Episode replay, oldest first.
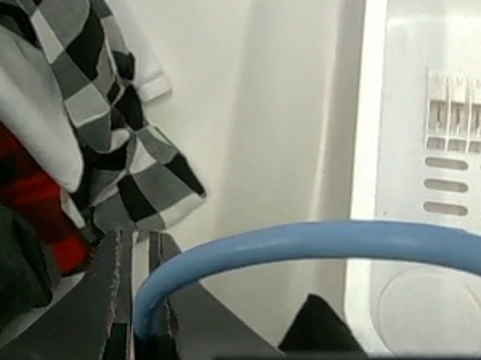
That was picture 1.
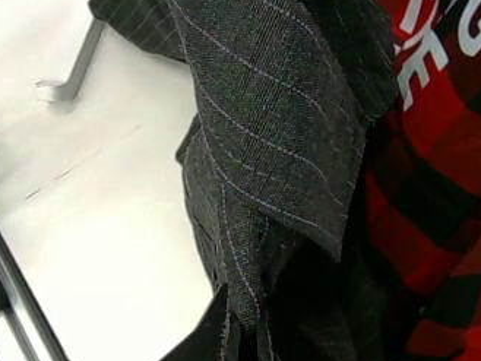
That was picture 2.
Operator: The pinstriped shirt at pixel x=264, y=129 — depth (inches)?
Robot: 4.5 inches
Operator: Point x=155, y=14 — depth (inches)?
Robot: 21.9 inches
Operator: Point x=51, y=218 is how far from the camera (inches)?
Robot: 20.2 inches
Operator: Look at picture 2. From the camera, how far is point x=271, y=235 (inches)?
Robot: 4.6 inches
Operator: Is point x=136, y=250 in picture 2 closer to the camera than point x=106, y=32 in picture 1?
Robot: no
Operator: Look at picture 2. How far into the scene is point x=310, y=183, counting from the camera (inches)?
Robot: 4.7 inches
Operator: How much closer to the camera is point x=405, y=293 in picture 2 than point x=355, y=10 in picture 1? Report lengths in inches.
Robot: 9.6 inches
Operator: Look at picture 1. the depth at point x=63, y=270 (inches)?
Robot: 18.5 inches
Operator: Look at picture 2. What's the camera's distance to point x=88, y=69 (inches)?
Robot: 23.0 inches
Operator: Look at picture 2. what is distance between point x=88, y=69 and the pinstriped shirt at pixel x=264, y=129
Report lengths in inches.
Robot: 19.9 inches
